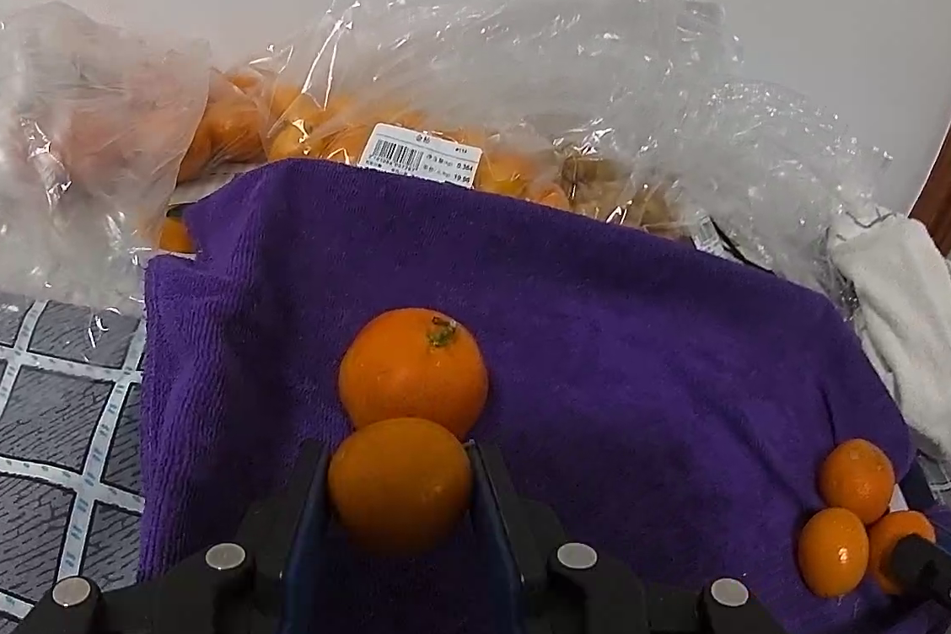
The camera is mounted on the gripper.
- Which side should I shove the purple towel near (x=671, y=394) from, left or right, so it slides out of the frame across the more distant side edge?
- Right
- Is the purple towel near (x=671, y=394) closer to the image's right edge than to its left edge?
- Yes
